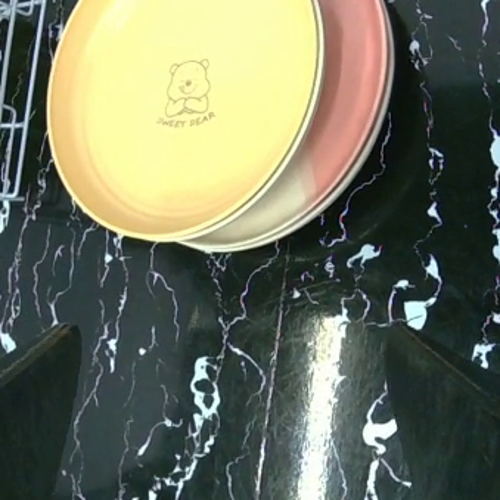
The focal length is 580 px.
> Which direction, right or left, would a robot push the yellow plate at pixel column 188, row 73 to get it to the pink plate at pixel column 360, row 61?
right
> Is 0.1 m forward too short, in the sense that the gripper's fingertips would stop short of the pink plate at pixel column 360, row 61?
yes
